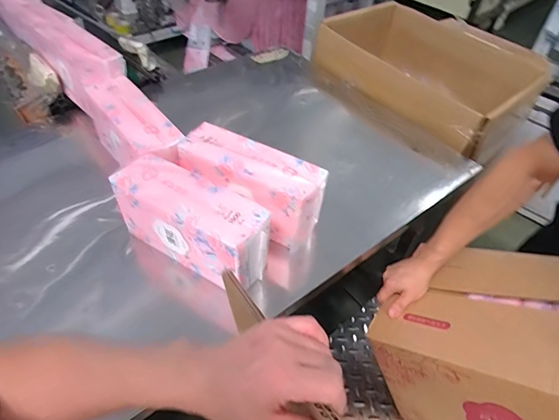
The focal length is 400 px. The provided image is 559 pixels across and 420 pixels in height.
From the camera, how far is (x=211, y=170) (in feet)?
2.242

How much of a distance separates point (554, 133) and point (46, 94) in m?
0.939

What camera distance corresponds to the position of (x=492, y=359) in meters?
0.592

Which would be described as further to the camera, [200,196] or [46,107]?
[46,107]

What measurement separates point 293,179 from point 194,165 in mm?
180

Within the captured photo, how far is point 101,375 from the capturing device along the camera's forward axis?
30.5cm

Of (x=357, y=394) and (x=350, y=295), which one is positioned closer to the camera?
(x=357, y=394)

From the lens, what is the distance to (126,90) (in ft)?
2.620

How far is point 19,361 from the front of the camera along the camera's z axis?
0.305 m

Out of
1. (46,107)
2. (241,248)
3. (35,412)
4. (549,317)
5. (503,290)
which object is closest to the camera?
(35,412)

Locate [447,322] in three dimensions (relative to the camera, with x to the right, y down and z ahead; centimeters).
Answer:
(28.4, 18.9, 67.0)

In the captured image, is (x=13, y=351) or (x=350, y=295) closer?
(x=13, y=351)

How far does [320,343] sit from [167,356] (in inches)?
4.68

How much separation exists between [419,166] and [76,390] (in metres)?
0.961

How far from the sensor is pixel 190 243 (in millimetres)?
600

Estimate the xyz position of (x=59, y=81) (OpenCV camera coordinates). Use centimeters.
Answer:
(-46.9, -27.4, 84.6)

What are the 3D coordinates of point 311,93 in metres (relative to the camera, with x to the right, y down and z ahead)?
(0.208, -0.756, 2.576)

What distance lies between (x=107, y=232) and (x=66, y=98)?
1.305 ft

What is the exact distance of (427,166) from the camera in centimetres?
104.1

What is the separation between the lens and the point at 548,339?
22.83 inches

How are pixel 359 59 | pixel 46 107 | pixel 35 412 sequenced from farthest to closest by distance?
pixel 359 59 > pixel 46 107 > pixel 35 412

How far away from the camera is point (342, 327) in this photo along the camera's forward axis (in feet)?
3.183

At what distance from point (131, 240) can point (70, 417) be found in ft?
1.374
